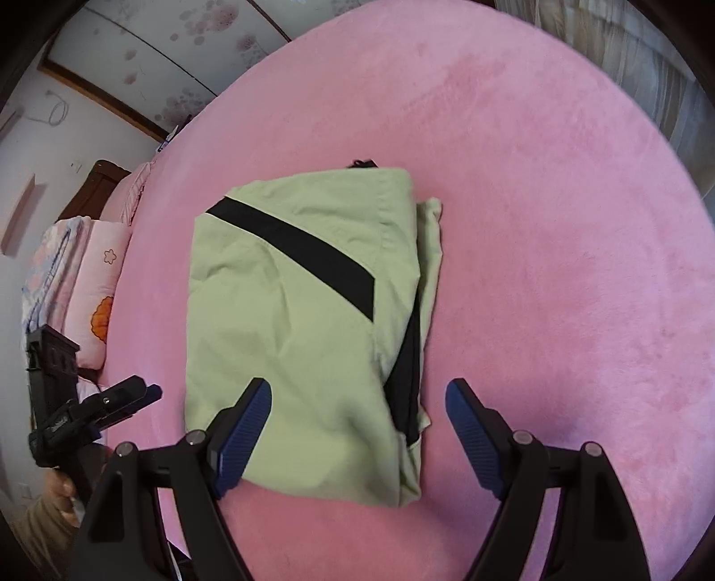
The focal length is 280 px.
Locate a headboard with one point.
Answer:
(98,188)

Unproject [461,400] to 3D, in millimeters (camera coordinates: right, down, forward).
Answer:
(40, 35, 96)

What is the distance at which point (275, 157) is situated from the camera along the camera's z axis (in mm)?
365

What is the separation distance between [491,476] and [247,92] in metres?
1.044

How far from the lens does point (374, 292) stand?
0.189 m

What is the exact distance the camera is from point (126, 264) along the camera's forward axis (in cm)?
75.3

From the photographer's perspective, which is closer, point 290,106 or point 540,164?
point 540,164

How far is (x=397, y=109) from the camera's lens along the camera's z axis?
26.7 cm

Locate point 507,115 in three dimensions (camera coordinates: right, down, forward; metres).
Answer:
(0.151, -0.194, 0.194)

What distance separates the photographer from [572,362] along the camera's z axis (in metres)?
0.135

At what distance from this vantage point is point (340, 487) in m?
0.168

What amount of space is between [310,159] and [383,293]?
237 mm

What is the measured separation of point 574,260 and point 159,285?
66.5 centimetres

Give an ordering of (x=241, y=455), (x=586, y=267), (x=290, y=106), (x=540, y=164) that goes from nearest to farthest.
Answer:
1. (x=241, y=455)
2. (x=586, y=267)
3. (x=540, y=164)
4. (x=290, y=106)

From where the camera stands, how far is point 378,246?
0.647ft

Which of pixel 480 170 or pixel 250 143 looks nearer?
pixel 480 170

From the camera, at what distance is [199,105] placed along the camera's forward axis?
4.539ft

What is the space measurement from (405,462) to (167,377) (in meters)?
0.401
